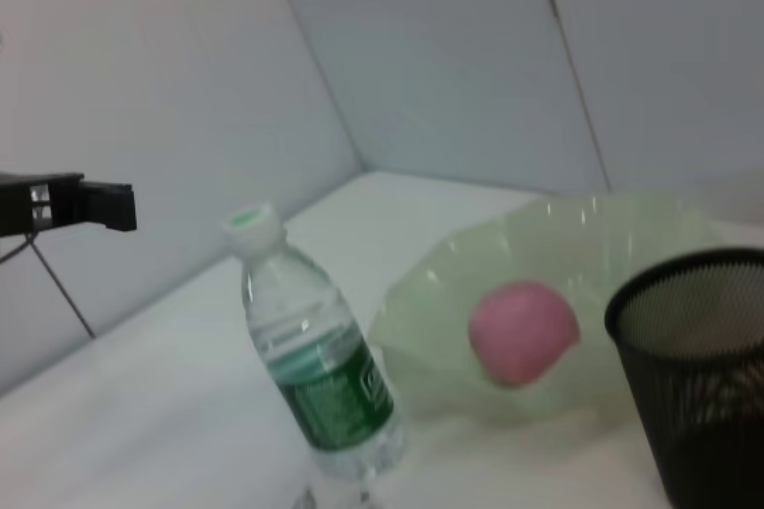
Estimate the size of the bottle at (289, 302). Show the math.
Physical span ≈ 18.1 cm
Edges: (243, 210), (375, 474)
Span in pixels = √((375 - 243)² + (474 - 210)²) = 295 px
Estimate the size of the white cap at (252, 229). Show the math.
Physical span ≈ 3.0 cm
Edges: (229, 242), (278, 217)
Span in pixels = √((278 - 229)² + (242 - 217)²) = 55 px
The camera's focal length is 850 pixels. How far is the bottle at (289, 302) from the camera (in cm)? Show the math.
Depth = focal length · physical span / span in pixels = 850 · 18.1 / 295 = 52.2 cm
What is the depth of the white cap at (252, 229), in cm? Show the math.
Depth = focal length · physical span / span in pixels = 850 · 3.0 / 55 = 46.4 cm
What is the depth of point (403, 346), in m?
0.557
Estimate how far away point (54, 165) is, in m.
0.870
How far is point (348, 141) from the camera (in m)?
1.028
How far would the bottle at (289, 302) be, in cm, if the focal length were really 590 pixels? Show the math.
Depth = focal length · physical span / span in pixels = 590 · 18.1 / 295 = 36.2 cm
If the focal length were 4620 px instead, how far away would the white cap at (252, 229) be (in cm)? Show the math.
Depth = focal length · physical span / span in pixels = 4620 · 3.0 / 55 = 252.0 cm
